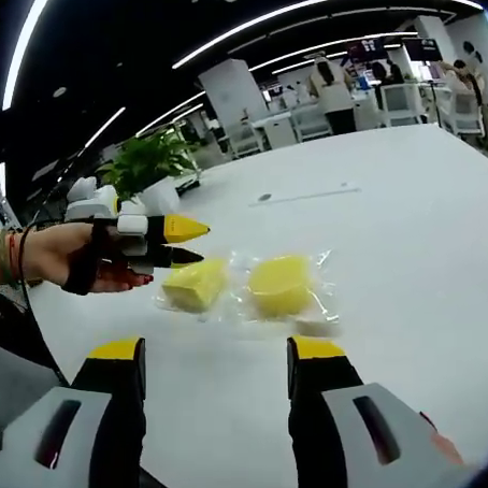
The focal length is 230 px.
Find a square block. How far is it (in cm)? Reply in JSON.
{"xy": [192, 284], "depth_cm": 32.7}
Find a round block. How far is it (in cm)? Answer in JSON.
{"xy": [281, 284], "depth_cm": 25.5}
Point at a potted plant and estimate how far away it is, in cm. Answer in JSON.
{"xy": [152, 158], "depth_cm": 76.4}
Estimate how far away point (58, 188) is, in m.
4.778
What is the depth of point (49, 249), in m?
0.209
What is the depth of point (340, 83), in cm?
181.7
